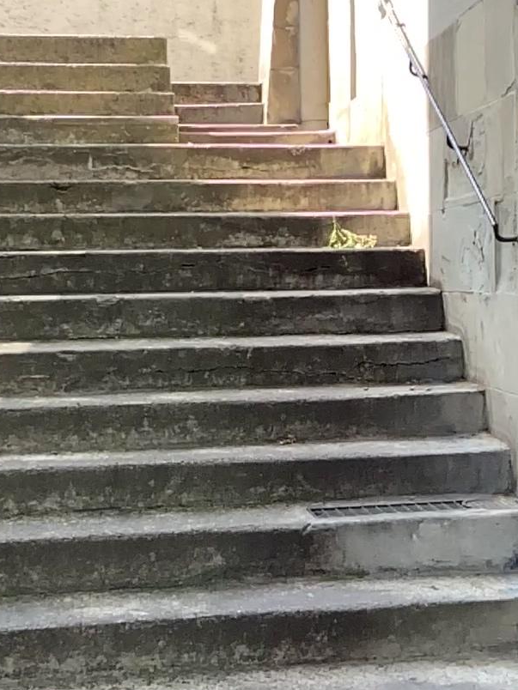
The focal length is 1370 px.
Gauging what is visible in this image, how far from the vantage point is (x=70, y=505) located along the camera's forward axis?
4240 millimetres

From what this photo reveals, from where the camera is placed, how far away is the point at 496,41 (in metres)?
4.48

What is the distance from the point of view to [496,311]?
15.3ft

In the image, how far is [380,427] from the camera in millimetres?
4716

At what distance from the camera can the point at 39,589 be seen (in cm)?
390

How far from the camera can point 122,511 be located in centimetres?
423

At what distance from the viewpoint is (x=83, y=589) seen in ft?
12.8

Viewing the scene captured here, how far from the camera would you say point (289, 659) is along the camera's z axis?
374 centimetres
